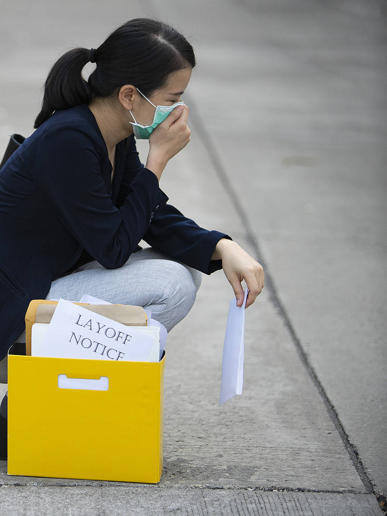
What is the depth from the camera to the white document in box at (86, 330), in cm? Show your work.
Edges: (27, 327), (159, 333)
Real size across the line of sight ≈ 37.2 cm
Size in pixels = √((159 − 27)² + (333 − 327)²) = 132 px
Focal length ≈ 1540 px
Distance from the camera = focal length × real size ÷ size in pixels = 1540 × 37.2 ÷ 132 = 434.0 cm
